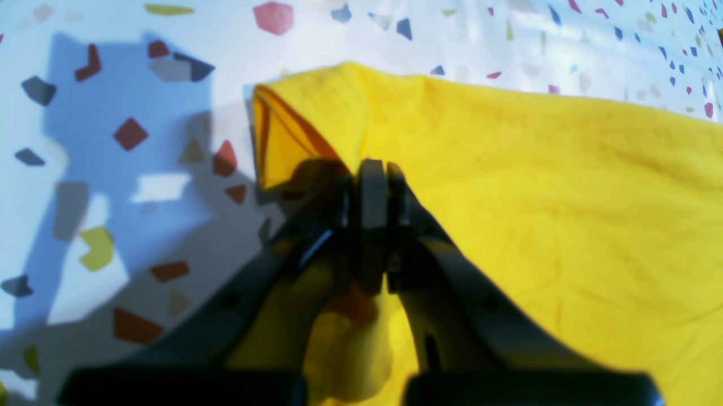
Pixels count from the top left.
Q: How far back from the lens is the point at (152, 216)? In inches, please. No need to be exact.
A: Around 4 inches.
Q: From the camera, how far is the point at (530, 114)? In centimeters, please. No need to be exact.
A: Around 15 centimeters.
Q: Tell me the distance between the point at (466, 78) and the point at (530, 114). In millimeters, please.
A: Around 36 millimeters.
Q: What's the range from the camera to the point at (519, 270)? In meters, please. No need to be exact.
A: Around 0.14 meters.
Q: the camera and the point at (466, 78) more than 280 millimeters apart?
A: No.
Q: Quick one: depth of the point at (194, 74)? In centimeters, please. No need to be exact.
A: Around 10 centimeters.
